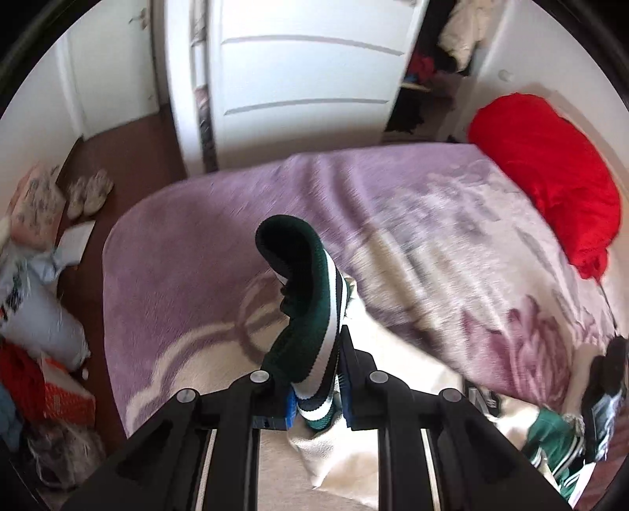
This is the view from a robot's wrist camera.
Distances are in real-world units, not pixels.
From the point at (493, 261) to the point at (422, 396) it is 0.45 m.
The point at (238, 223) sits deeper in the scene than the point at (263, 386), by 0.26 m.
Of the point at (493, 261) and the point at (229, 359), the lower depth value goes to the point at (229, 359).
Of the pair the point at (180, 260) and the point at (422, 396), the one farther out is the point at (180, 260).
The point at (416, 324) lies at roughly 0.29 m from the camera.
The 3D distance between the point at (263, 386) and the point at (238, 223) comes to 0.30 m.
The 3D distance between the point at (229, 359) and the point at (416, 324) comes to 0.23 m.
